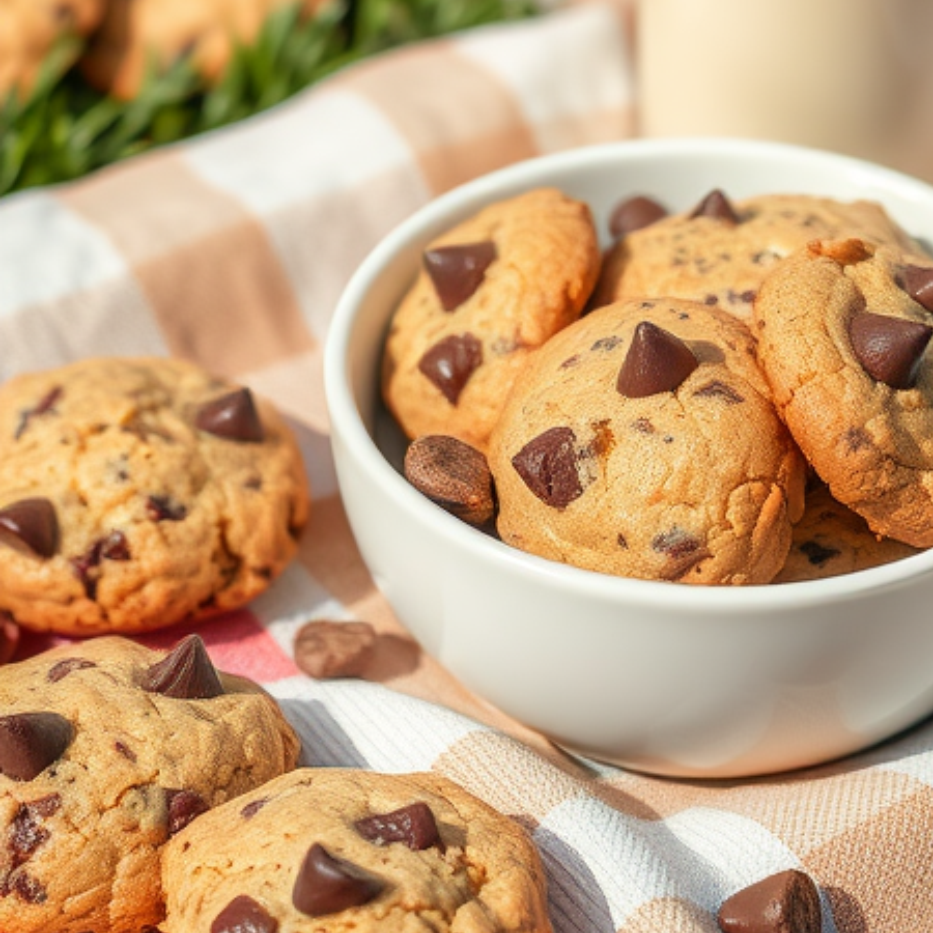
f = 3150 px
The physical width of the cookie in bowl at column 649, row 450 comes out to 5 centimetres.
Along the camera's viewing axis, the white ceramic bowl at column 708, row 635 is 50 centimetres out.
